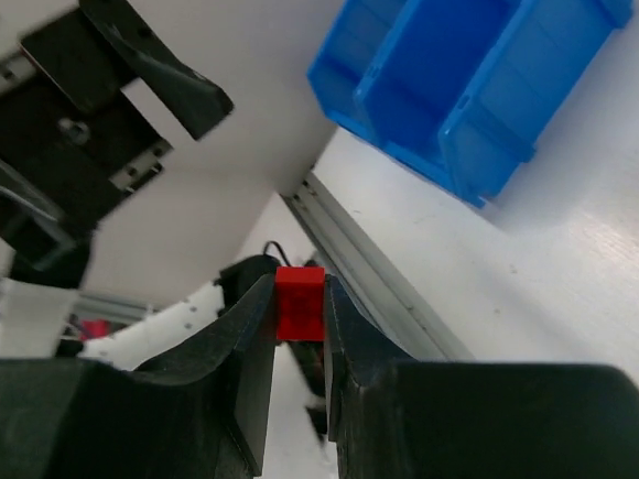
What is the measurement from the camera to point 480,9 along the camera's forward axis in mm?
459

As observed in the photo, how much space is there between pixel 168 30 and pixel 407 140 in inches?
14.37

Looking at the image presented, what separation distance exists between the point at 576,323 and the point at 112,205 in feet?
1.119

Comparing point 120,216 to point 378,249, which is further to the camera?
point 120,216

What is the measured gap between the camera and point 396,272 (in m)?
0.502

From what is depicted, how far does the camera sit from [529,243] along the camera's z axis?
383 millimetres

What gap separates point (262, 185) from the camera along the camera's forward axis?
0.758m

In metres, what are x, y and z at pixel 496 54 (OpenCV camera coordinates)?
(0.137, -0.144, 0.331)

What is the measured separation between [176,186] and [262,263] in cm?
30.1

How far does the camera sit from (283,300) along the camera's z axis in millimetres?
138

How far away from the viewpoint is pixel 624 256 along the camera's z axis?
32.2 centimetres

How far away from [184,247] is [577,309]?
24.26 inches

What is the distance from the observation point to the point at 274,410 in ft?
1.979

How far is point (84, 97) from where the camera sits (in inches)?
9.46

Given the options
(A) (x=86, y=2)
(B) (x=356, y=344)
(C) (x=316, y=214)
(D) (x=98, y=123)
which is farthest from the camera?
(C) (x=316, y=214)

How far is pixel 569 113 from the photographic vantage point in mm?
389

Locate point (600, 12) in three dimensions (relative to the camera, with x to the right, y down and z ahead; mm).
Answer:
(239, -193, 361)

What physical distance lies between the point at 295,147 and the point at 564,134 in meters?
0.446

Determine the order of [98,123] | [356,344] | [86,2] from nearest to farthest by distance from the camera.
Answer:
[356,344] → [86,2] → [98,123]

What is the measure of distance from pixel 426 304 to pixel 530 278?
11.3cm

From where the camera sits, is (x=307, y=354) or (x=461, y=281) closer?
(x=461, y=281)

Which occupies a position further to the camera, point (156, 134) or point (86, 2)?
point (156, 134)

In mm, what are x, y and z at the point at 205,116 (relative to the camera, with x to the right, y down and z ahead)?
(-59, -64, 223)
